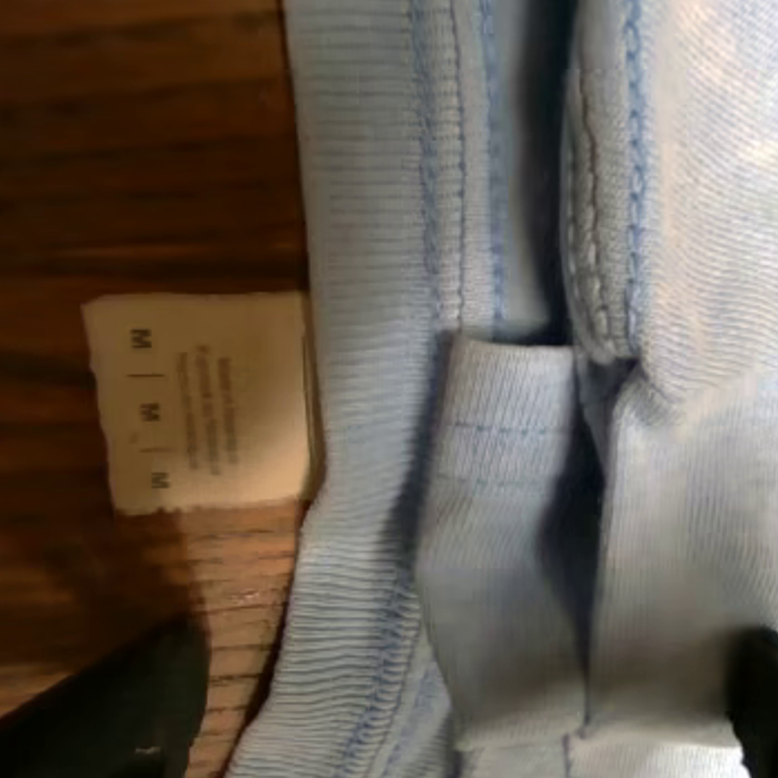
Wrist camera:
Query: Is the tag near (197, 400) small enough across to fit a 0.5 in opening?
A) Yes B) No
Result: B) No
